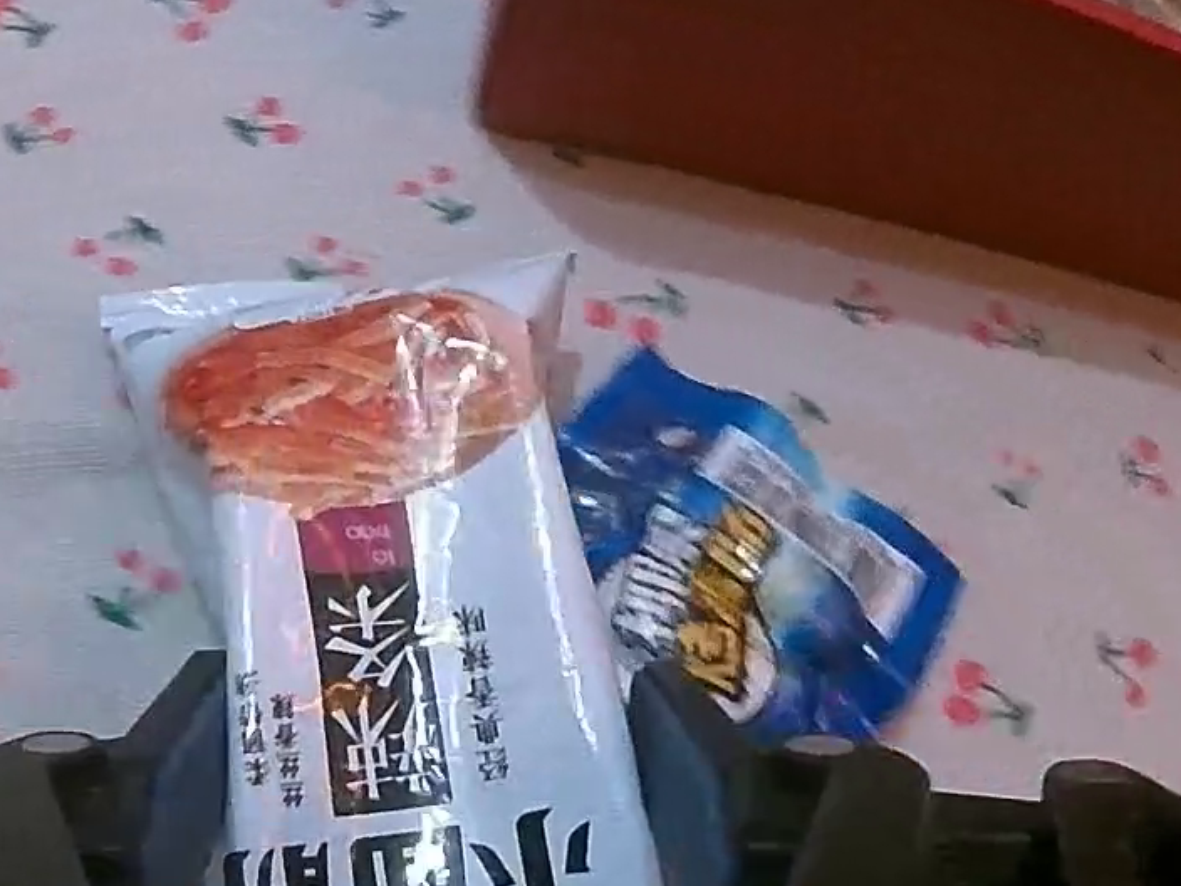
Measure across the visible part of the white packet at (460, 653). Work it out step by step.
Actual size ≈ 4.3 cm
Edge pixels: (229, 689), (606, 631)
Apparent size = sqrt((606 - 229)^2 + (689 - 631)^2) = 381 px
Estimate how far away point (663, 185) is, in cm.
22.8
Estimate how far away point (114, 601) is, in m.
0.177
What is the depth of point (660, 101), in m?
0.211
